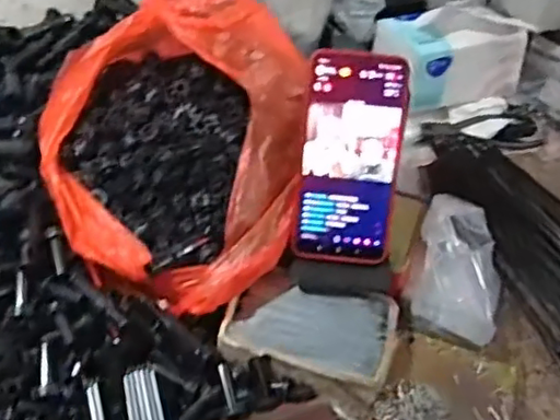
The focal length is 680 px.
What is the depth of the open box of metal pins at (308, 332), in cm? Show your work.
Edges: (225, 318), (392, 356)
True size across the line of sight ≈ 13.5 cm
Size in pixels = √((392 - 225)² + (356 - 318)²) = 171 px
Distance = focal length × true size / size in pixels = 680 × 13.5 / 171 = 53.7 cm
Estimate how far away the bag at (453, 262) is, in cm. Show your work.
Edges: (450, 196), (451, 338)
True size across the line of sight ≈ 12.2 cm
Size in pixels = √((451 - 450)² + (338 - 196)²) = 142 px
Distance = focal length × true size / size in pixels = 680 × 12.2 / 142 = 58.4 cm
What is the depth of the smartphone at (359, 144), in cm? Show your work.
Edges: (364, 51), (340, 263)
True size across the line of sight ≈ 16.7 cm
Size in pixels = √((364 - 340)² + (263 - 51)²) = 213 px
Distance = focal length × true size / size in pixels = 680 × 16.7 / 213 = 53.3 cm
